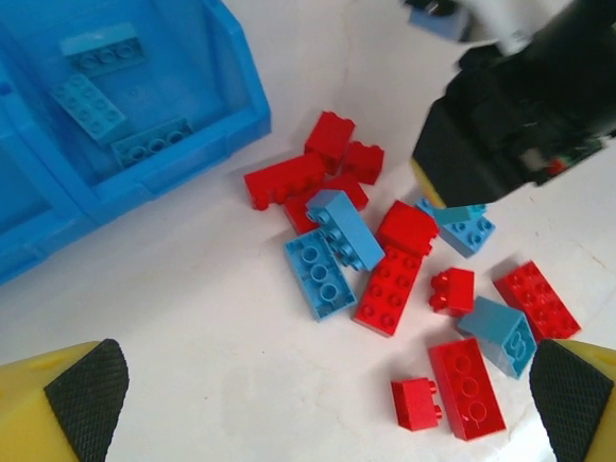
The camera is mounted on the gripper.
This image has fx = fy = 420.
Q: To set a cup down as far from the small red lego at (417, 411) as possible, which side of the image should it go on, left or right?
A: left
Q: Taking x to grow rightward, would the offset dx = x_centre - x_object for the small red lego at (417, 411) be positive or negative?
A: negative
